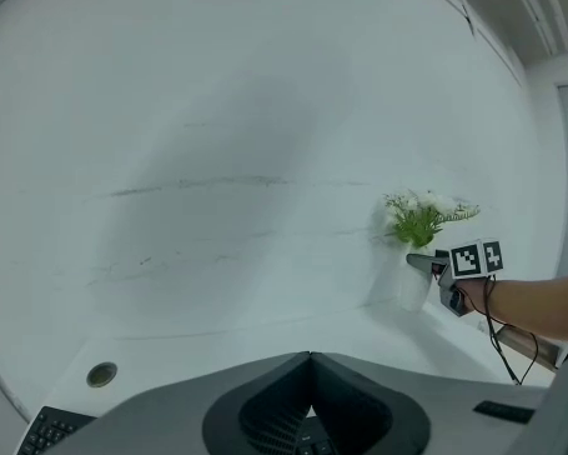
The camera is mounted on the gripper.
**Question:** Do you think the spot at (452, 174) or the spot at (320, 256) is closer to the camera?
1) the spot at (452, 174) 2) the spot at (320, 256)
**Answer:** 2

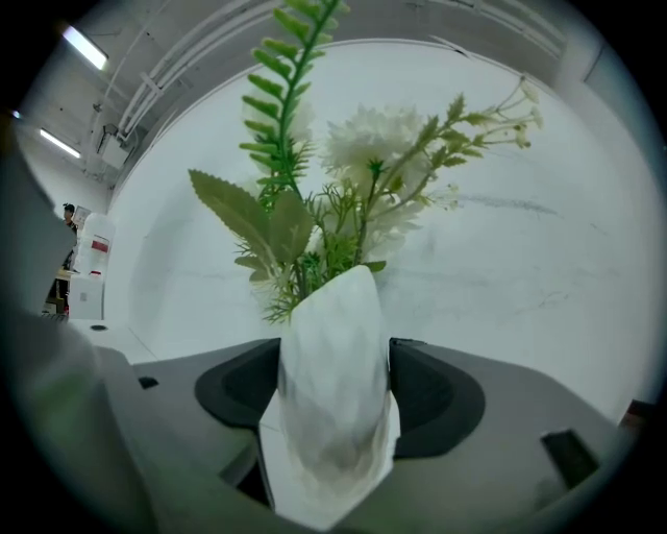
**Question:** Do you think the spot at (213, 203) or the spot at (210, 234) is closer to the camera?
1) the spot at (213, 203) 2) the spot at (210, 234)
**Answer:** 1

